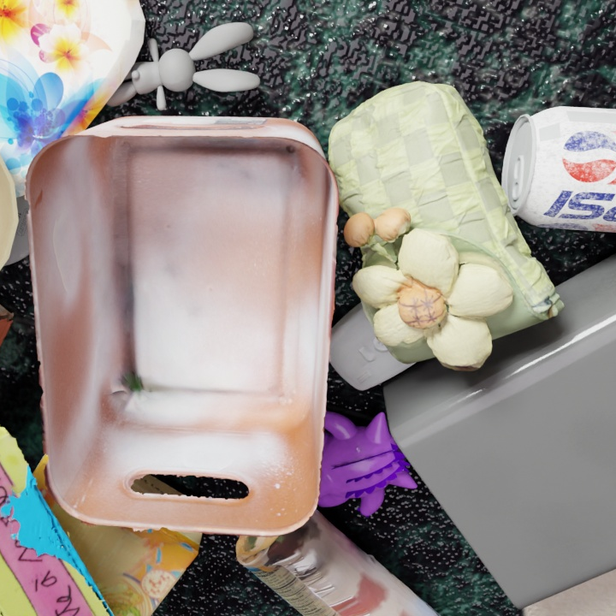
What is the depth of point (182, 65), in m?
0.532
